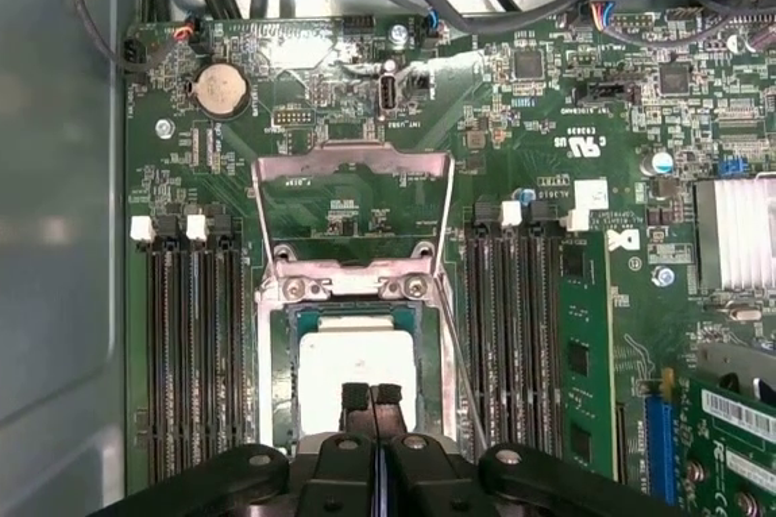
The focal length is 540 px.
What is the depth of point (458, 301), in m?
0.207
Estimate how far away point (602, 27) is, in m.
0.196
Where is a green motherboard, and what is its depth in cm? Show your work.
Location: (520, 173)
Opposite edges: (127, 259), (718, 259)
Apparent size = 718 - 127 = 591 px
Physical size ≈ 22.6 cm
Distance from the camera = focal length · physical size / apparent size = 540 · 22.6 / 591 = 20.6 cm
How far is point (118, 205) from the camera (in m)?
0.209
